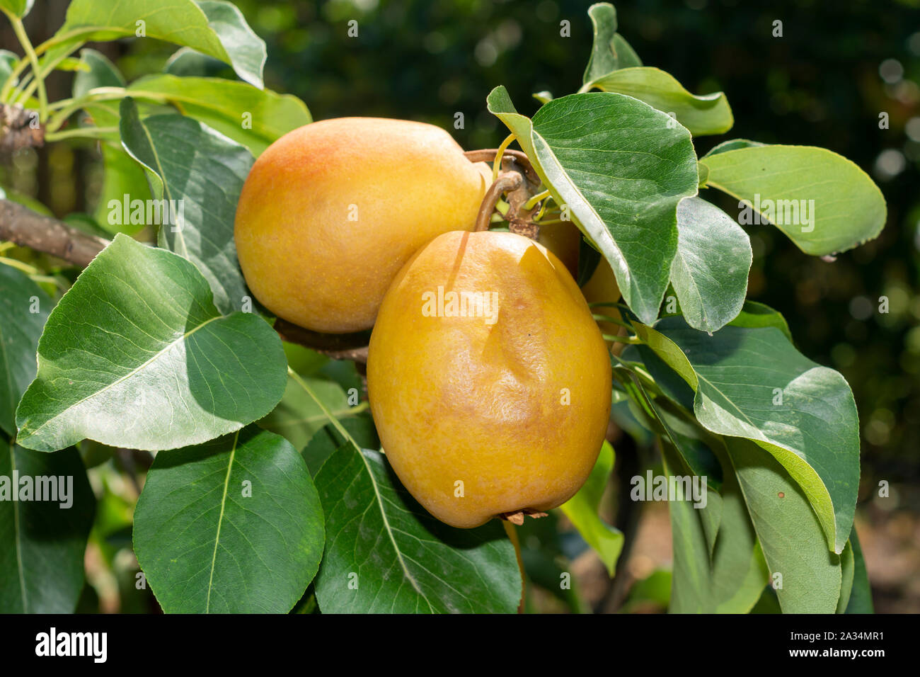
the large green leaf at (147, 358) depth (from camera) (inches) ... 10.8
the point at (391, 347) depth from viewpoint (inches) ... 10.6
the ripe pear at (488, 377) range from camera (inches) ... 10.2
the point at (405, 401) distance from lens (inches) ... 10.5
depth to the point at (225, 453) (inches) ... 11.8
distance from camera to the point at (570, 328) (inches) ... 10.6
